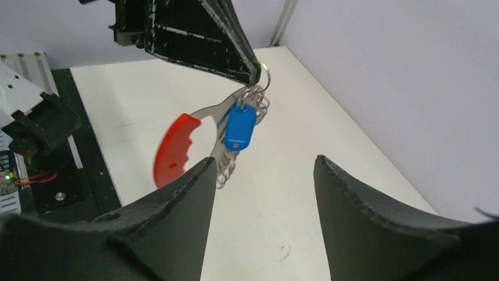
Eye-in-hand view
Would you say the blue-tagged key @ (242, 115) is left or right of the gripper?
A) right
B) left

B) left

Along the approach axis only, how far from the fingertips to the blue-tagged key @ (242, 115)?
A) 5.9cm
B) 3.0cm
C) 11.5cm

A) 5.9cm

